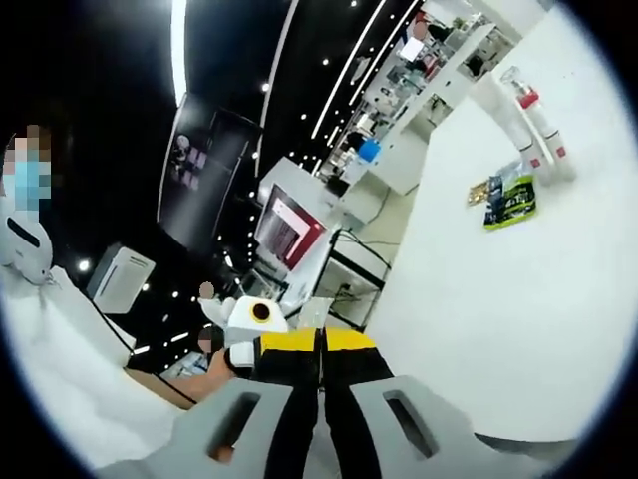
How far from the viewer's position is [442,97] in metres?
1.575

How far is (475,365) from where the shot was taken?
0.567ft

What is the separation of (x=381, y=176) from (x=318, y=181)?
2.109 metres

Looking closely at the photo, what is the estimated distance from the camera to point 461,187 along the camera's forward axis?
0.444 m

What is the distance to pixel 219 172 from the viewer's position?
604 mm

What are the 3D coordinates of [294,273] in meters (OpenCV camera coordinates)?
(-0.104, 0.148, 0.816)

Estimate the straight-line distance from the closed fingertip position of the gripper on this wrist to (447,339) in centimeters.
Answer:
23.7

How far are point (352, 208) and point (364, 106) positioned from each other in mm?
3123

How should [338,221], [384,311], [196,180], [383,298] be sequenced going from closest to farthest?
1. [384,311]
2. [383,298]
3. [196,180]
4. [338,221]

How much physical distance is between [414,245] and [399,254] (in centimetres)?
6.2

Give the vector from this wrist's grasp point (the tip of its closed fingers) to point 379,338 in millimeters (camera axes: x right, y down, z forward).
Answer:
(116, 168, 281)

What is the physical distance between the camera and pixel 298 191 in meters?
4.786

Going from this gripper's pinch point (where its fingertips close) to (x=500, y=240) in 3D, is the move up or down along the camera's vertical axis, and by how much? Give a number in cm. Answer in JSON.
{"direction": "up", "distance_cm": 4.7}

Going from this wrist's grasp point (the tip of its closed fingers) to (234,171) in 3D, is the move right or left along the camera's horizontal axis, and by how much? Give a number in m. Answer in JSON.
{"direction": "left", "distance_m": 0.280}

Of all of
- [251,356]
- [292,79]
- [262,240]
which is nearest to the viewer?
[251,356]

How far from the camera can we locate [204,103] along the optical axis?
0.499 meters

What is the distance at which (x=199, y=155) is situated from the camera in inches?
22.91

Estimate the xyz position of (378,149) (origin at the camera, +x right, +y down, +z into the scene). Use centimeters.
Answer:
(86.2, -130.7, 290.8)

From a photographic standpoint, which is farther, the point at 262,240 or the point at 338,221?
the point at 338,221

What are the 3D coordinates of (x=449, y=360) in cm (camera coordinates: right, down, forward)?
(17.9, 17.5, 21.7)

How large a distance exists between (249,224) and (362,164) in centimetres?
300.5

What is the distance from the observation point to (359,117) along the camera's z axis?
4.878m

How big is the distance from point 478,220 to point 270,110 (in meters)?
3.949

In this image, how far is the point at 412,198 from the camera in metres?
2.793

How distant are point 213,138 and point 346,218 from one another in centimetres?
412.7

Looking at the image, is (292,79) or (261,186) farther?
(261,186)

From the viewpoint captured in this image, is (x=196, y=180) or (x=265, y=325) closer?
(x=265, y=325)
